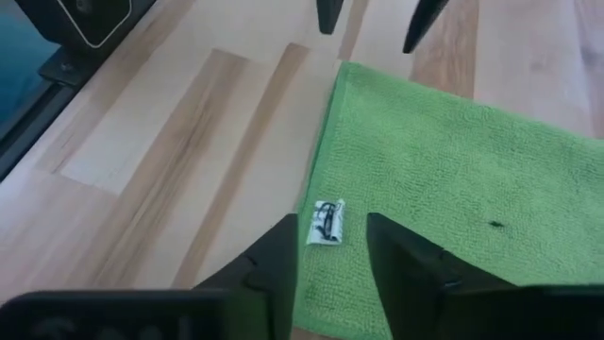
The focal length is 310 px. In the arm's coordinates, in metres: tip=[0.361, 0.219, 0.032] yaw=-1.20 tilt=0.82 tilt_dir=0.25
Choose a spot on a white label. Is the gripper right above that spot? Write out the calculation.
White label: pixel (327, 224)
Going straight down, the gripper lands at: (309, 251)
Gap right in the picture ≈ 0.009 m
Gap up in the picture ≈ 0.014 m
Picture right, in the arm's axes = (cos(yaw), sin(yaw)) = (cos(-1.20), sin(-1.20)) = (0.362, -0.932)
Picture up, in the arm's axes = (-sin(yaw), cos(yaw)) = (0.932, 0.362)
Move = gap right * picture right + gap up * picture up = 0.009 * (0.362, -0.932) + 0.014 * (0.932, 0.362) = (0.016, -0.003) m
Target = tip + move = (0.361, 0.219) + (0.016, -0.003) = (0.377, 0.216) m
Length of the move = sqrt(0.016^2 + (-0.003)^2) = 0.016 m
Lined up (within 0.02 m)? 0.016 < 0.02, so yes
